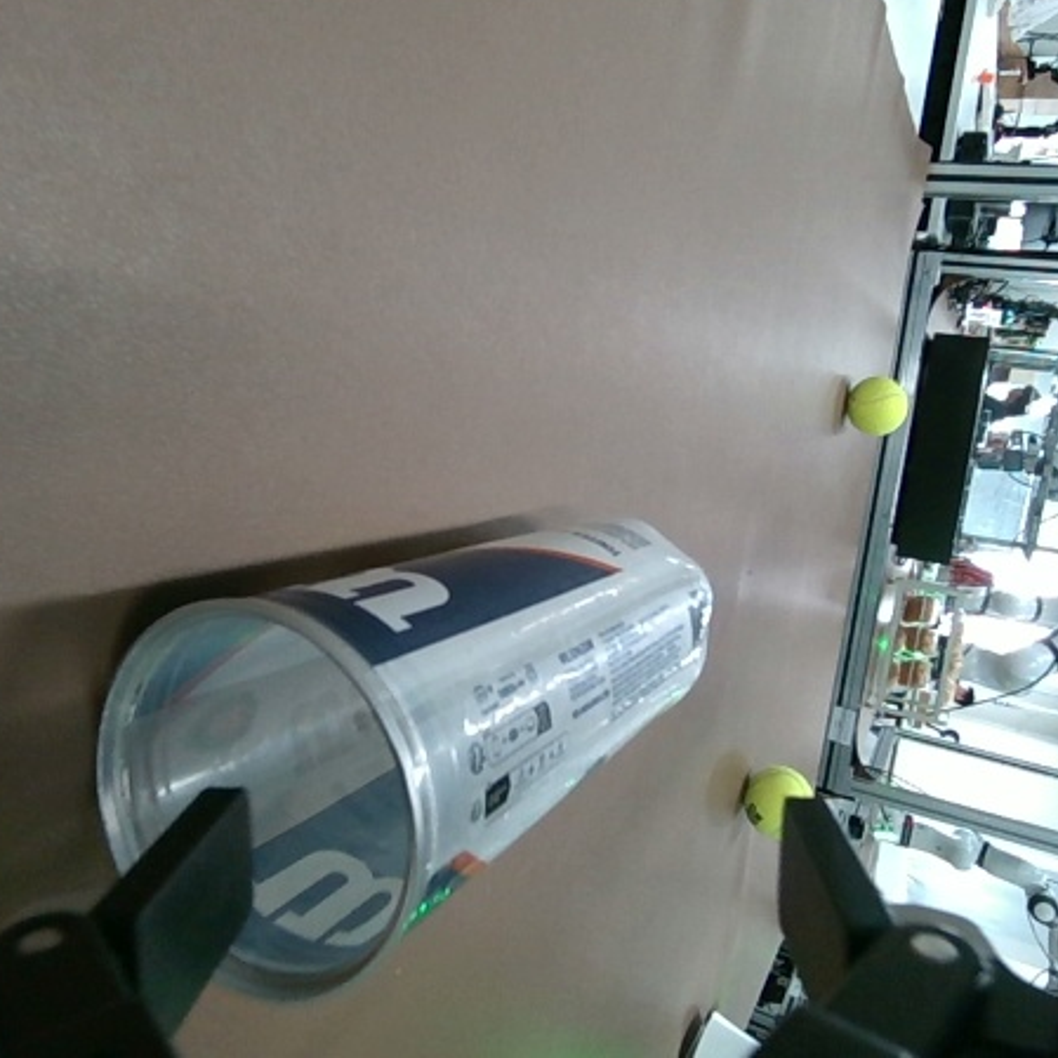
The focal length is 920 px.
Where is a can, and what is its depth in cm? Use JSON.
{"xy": [404, 715], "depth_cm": 17.2}
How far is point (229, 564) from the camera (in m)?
0.205
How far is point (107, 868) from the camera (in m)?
0.188
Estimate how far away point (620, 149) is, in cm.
36.1
